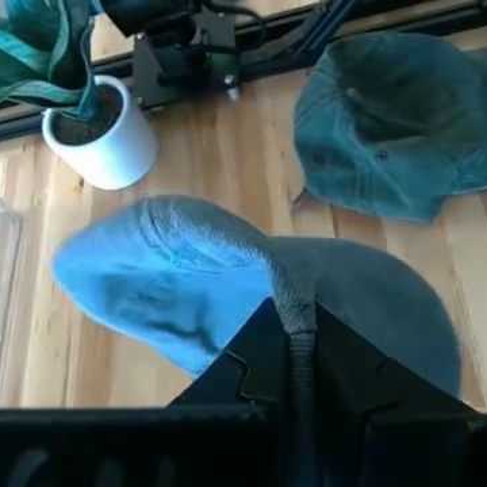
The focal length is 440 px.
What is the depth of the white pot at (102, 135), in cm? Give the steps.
True span ~ 9.4 cm
Edges: (67, 162), (142, 111)
Apparent span = sqrt((142 - 67)**2 + (162 - 111)**2) = 91 px
Depth = focal length * true span / apparent span = 440 * 9.4 / 91 = 45.5 cm
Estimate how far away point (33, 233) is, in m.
0.503
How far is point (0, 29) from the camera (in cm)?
32.5
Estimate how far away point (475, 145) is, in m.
0.362
